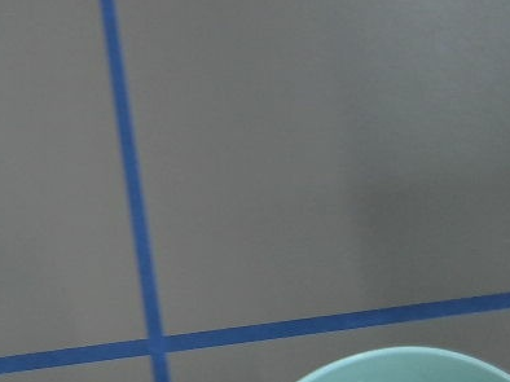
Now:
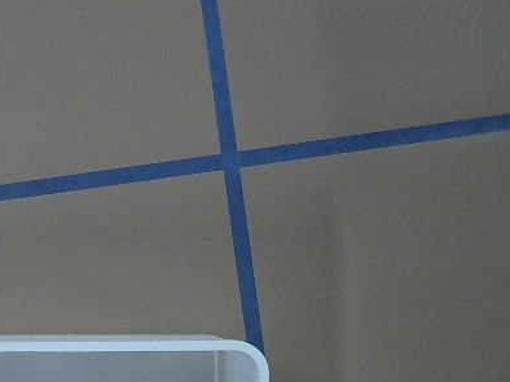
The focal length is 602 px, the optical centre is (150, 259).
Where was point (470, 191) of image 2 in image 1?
out of view
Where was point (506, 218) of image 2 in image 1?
out of view
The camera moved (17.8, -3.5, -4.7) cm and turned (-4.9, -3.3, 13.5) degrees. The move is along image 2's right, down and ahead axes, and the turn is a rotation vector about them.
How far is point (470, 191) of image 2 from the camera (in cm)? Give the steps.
In image 1: out of view, so can't triangulate
Depth by eye ≈ 35.2 cm
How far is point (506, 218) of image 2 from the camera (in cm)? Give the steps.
In image 1: out of view, so can't triangulate
Depth by eye ≈ 35.1 cm
